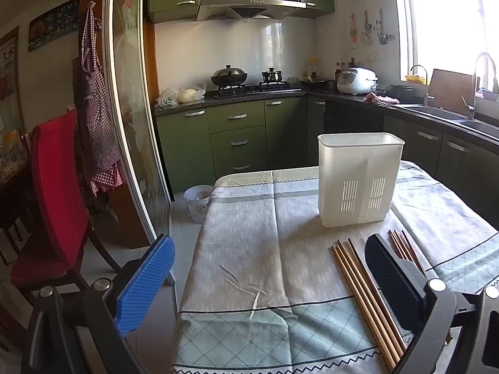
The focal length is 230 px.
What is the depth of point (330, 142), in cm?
38.4
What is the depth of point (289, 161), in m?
2.134
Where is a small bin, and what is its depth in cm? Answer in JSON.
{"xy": [196, 200], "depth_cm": 152.3}
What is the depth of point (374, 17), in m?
1.512
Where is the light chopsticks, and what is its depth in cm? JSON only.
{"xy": [367, 301], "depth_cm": 24.7}
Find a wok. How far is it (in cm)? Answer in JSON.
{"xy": [230, 77], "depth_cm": 178.0}
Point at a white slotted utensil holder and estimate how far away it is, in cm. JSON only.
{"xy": [358, 179], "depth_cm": 35.6}
